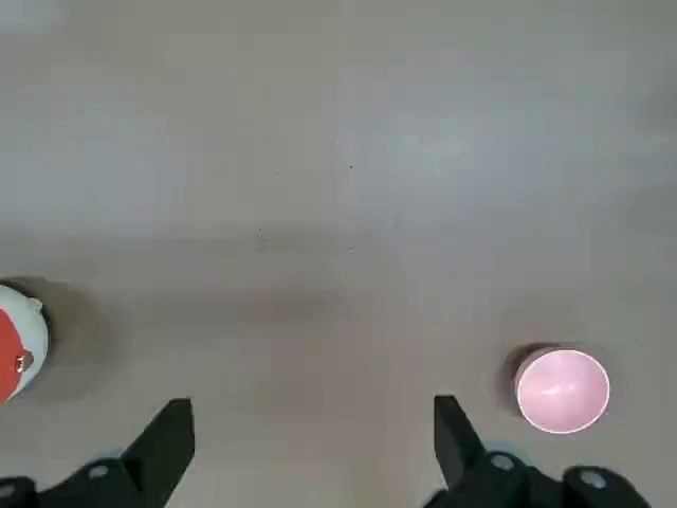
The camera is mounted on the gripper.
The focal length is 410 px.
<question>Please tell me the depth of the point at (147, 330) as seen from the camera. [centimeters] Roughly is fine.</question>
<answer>62 cm</answer>
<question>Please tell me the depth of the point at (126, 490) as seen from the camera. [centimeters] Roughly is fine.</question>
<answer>9 cm</answer>
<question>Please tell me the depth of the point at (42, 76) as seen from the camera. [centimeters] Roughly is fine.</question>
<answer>57 cm</answer>
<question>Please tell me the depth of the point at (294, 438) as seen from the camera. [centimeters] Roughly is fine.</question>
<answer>64 cm</answer>
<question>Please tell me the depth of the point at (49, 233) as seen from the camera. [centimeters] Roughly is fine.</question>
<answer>61 cm</answer>
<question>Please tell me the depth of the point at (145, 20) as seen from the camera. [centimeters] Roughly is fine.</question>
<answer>55 cm</answer>
